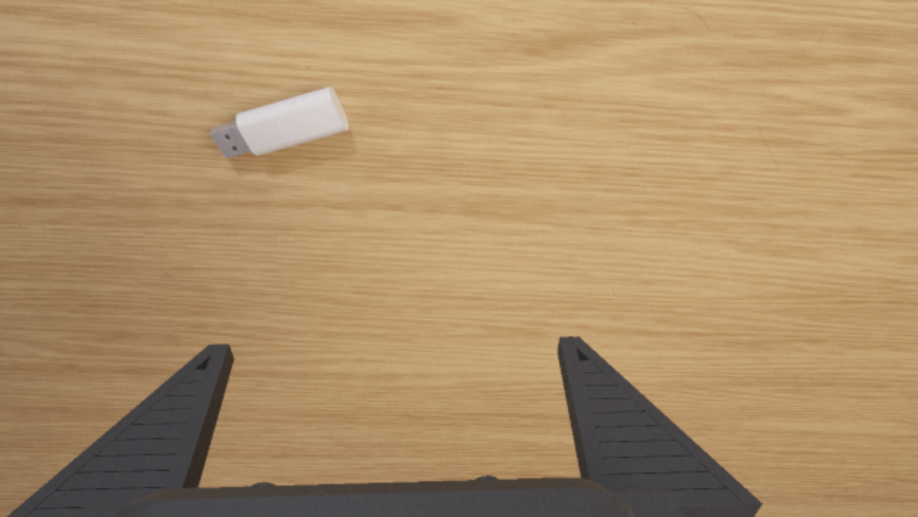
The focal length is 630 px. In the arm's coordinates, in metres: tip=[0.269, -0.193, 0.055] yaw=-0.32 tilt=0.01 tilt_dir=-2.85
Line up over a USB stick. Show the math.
USB stick: pixel (283, 124)
Going straight down, the gripper lands at: (410, 98)
Error right in the image ≈ -0.048 m
Error up in the image ≈ -0.005 m
Image right, in the arm's axes = (cos(yaw), sin(yaw)) = (cos(-0.32), sin(-0.32)) = (0.949, -0.315)
Image up, in the arm's axes = (-sin(yaw), cos(yaw)) = (0.315, 0.949)
Move = error right * image right + error up * image up = -0.048 * (0.949, -0.315) + (-0.005) * (0.315, 0.949) = (-0.047, 0.010) m
Goal = tip + move = (0.269, -0.193) + (-0.047, 0.010) = (0.222, -0.183) m
Distance to move = sqrt((-0.047)^2 + 0.010^2) = 0.048 m
Lined up to begin with (within 0.02 m)? 0.048 >= 0.02, so no
